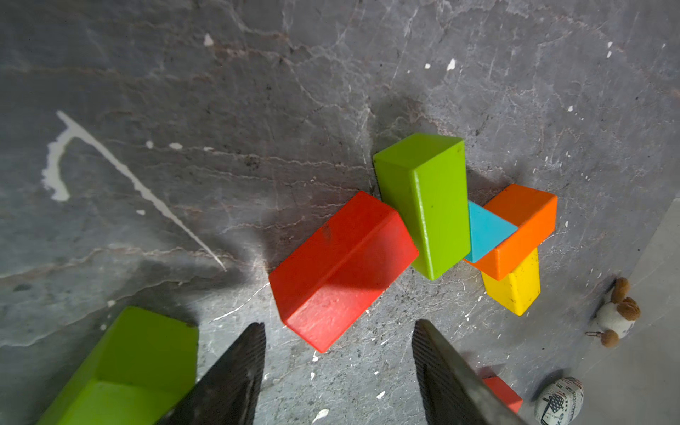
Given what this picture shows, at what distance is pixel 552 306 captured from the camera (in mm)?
302

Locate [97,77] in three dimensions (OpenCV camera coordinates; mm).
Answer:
(-70, -35, 69)

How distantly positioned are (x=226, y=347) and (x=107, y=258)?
0.202ft

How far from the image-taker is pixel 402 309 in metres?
0.165

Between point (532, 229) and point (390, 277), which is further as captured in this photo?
point (532, 229)

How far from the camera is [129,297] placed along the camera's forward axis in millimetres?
89

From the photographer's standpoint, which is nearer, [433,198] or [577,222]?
[433,198]

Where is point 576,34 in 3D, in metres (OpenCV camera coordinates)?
(0.158, -0.107, 0.158)

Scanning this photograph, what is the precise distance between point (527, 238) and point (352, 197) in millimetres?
120

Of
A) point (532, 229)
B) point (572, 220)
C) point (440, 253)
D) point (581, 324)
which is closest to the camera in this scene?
point (440, 253)

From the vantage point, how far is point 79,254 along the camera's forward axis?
0.079 metres

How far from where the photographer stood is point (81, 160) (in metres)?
0.072

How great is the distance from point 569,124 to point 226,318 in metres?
0.270

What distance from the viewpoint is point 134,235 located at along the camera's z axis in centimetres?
8.4

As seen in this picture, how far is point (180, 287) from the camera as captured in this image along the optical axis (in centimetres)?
9.6

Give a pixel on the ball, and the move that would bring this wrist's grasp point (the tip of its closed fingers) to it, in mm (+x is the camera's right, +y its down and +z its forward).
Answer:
(559,401), offset (338, 232, 271)

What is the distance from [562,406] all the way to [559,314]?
162 millimetres

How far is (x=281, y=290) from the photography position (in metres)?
0.098
